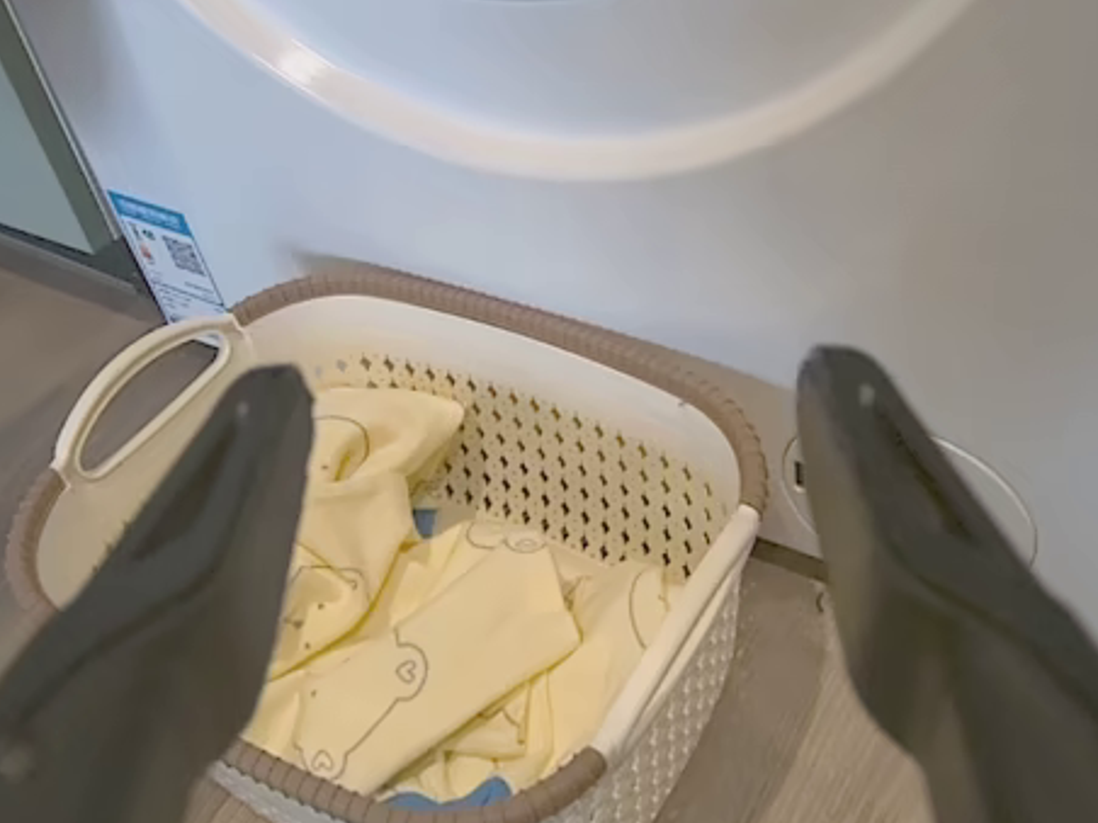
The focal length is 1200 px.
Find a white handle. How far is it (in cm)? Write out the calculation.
Position in the image: (159, 343)
Edges: (54, 462), (229, 319)
Size in the image = sqrt((229 - 54)^2 + (462 - 319)^2) = 226 px
True size ≈ 10.3 cm
Distance from the camera = focal length * true size / size in the image = 1200 * 10.3 / 226 = 54.7 cm
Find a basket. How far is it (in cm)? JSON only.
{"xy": [601, 445], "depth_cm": 55.7}
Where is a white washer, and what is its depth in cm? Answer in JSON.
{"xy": [914, 125], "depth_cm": 38.7}
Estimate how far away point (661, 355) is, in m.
0.531
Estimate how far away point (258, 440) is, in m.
0.091
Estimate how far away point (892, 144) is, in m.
0.396
